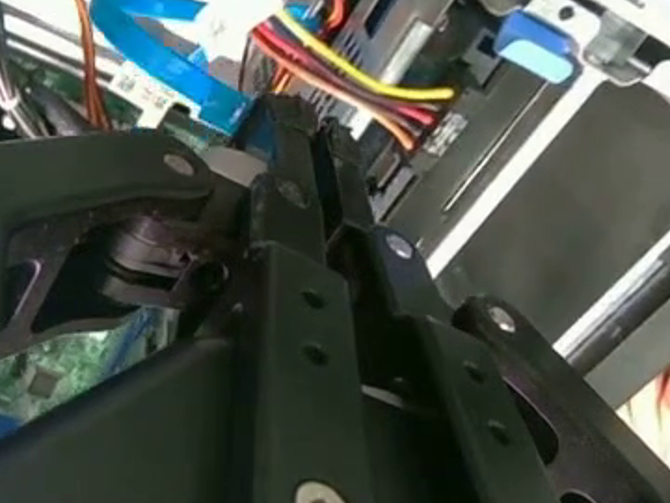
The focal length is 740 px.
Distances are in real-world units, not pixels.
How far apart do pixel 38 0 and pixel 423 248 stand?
0.195 metres

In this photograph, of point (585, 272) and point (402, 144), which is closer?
point (402, 144)

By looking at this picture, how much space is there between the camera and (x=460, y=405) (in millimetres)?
89

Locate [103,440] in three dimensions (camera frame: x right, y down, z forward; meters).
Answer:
(-0.021, 0.017, 0.067)

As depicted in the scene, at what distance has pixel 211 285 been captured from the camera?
114 millimetres

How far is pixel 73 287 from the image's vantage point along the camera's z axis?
0.334 ft

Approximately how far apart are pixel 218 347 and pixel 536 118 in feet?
0.393

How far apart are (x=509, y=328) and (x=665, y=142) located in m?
0.121

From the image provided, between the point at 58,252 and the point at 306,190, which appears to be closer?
the point at 58,252

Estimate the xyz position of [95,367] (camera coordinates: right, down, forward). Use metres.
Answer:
(-0.133, 0.065, 0.406)

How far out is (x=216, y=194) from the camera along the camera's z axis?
0.116 metres

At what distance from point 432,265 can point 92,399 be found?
0.141 m

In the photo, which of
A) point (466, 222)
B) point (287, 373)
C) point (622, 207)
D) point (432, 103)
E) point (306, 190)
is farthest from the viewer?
point (622, 207)

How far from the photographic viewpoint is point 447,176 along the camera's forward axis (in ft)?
0.617

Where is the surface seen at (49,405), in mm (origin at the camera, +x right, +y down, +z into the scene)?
(-166, 89, 420)

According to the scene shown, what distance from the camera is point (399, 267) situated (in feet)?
0.411

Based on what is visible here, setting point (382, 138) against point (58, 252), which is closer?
point (58, 252)

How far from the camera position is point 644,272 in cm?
19.5

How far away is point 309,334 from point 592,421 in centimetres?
4.8

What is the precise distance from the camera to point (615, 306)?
20.1 centimetres

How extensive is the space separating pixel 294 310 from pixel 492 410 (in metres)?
0.026

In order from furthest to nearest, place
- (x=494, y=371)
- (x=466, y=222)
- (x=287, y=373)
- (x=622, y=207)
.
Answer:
(x=622, y=207) → (x=466, y=222) → (x=494, y=371) → (x=287, y=373)

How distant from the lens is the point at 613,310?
0.201 metres
